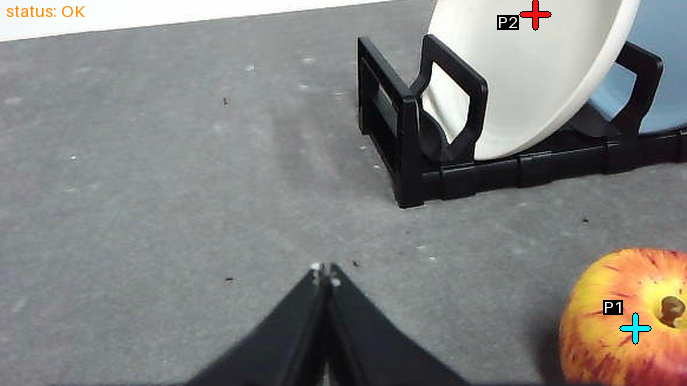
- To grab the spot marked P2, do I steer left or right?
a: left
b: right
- b
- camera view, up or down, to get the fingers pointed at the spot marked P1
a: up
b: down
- b
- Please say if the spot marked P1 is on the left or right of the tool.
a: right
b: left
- a
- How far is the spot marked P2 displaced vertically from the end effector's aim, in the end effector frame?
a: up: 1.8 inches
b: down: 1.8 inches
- a
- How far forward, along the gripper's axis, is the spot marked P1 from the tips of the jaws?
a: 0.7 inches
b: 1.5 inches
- b
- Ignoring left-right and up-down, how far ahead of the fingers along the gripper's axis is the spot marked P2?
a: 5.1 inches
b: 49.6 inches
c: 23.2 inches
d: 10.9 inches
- d
